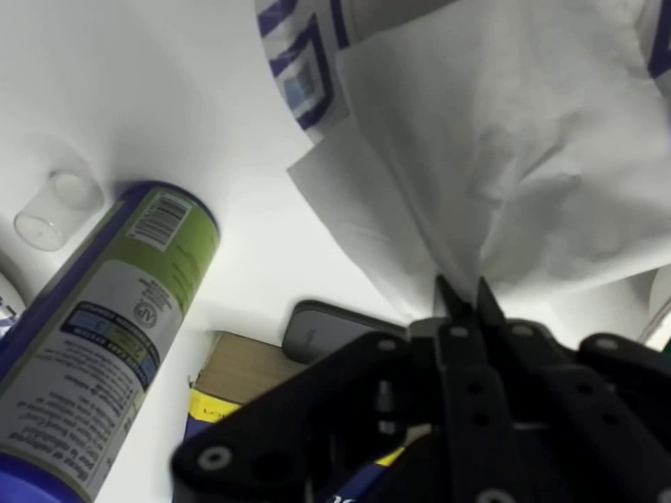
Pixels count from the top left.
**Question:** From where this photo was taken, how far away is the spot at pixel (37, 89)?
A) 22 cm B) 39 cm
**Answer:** A

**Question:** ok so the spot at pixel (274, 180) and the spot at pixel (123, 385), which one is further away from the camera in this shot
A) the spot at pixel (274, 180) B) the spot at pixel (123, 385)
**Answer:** A

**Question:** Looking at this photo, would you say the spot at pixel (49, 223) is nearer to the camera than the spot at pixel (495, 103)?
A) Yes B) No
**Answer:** B

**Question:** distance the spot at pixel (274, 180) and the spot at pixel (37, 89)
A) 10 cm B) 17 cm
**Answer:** A

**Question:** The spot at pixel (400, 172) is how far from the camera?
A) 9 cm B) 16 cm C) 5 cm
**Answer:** B

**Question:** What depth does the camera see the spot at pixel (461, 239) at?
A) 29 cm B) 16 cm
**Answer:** B

